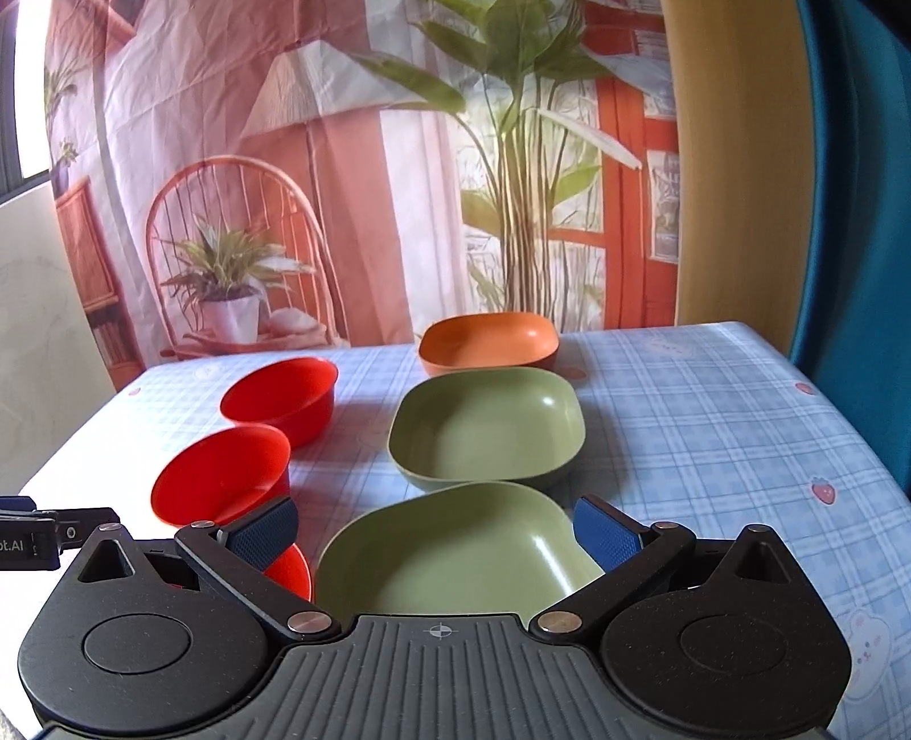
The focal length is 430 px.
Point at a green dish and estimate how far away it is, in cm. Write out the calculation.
Pixel: (504, 422)
Opposite edges: (390, 431), (584, 425)
Size in the image = sqrt((584 - 390)^2 + (431 - 425)^2) = 194 px
True size ≈ 15.0 cm
Distance = focal length * true size / size in the image = 430 * 15.0 / 194 = 33.2 cm
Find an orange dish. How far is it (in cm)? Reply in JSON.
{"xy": [513, 337], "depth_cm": 50.2}
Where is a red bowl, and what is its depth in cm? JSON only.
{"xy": [289, 397], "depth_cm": 42.5}
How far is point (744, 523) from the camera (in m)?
0.229
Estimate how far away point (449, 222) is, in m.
0.552
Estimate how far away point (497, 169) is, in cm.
49.5
